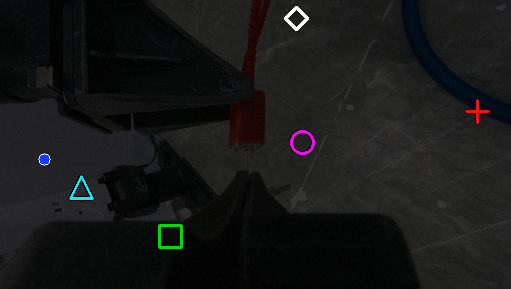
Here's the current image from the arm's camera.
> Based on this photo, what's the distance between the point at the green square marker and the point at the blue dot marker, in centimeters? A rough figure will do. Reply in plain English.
The point at the blue dot marker lies at a distance from the point at the green square marker of about 77 cm.
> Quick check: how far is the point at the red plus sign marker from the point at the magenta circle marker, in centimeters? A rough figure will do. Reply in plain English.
The point at the magenta circle marker lies at a distance from the point at the red plus sign marker of about 16 cm.
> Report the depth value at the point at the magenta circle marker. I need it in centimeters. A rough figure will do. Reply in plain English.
Along the camera's viewing axis, the point at the magenta circle marker is 30 cm out.
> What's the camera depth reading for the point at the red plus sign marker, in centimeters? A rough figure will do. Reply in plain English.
The camera is separated from the point at the red plus sign marker by 19 cm.
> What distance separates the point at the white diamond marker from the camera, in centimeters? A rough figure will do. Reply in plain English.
From the viewpoint of this photo, the point at the white diamond marker is 28 cm away.
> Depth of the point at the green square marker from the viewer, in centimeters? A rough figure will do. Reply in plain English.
The point at the green square marker sits 3 cm from the camera.
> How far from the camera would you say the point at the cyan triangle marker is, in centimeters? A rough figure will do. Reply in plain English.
The distance from the camera to the point at the cyan triangle marker is 41 cm.
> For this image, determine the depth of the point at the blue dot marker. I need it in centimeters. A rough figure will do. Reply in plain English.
The camera sees the point at the blue dot marker at a depth of 62 cm.
